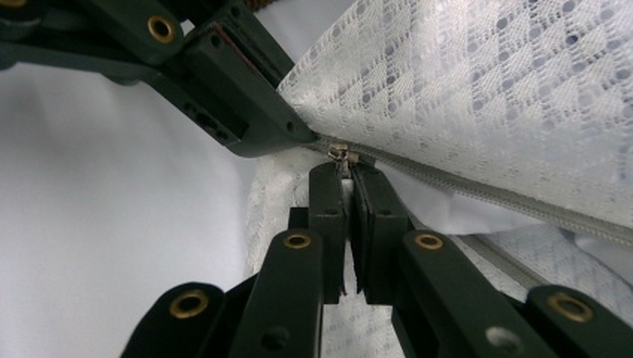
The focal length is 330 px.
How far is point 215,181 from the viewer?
13.0 centimetres

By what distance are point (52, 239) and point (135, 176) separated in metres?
0.038

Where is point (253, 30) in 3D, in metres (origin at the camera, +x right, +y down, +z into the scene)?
(-0.017, -0.041, 0.089)

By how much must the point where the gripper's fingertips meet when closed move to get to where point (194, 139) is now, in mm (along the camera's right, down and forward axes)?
(-59, -23, 23)

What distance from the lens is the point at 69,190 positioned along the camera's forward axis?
0.425 feet

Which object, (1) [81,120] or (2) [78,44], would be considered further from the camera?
(1) [81,120]

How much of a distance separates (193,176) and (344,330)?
0.269 feet

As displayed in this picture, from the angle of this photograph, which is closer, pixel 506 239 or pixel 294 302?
pixel 294 302

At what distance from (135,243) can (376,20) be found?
0.375 ft

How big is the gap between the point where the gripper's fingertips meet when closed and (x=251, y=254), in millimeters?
40

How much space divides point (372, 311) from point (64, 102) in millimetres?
154

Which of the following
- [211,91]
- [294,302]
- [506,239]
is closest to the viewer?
[294,302]

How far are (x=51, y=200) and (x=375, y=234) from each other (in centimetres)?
13.4

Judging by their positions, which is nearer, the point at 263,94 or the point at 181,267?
the point at 263,94

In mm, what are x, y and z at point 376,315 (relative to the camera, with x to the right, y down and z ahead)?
(21, 47, 111)

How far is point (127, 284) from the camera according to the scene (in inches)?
4.69

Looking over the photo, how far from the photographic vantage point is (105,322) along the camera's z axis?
0.115 meters

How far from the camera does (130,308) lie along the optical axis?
11.7 cm

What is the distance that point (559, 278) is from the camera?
108 millimetres

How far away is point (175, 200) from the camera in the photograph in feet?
0.421

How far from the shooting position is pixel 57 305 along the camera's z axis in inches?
4.62

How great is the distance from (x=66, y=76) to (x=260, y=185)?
0.106 metres

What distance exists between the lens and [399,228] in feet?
0.207

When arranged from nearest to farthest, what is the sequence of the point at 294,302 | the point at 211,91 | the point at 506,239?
the point at 294,302 → the point at 211,91 → the point at 506,239

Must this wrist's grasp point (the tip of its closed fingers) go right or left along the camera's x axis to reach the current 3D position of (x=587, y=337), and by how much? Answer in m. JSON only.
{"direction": "right", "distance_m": 0.027}

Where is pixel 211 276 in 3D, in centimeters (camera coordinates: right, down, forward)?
(-3.9, 3.6, 12.0)

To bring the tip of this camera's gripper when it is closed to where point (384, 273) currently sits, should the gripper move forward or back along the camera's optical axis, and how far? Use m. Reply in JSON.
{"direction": "back", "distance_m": 0.047}
